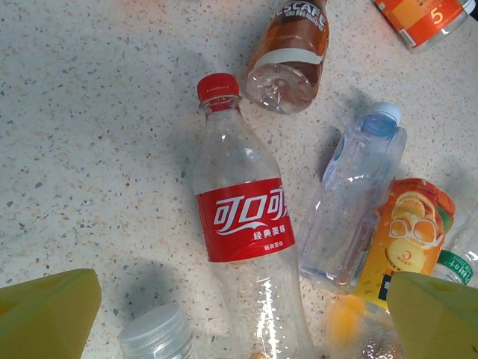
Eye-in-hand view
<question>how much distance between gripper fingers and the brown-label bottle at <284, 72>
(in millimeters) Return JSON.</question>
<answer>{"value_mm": 164}</answer>
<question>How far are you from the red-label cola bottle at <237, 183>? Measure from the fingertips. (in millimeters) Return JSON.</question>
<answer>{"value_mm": 94}</answer>
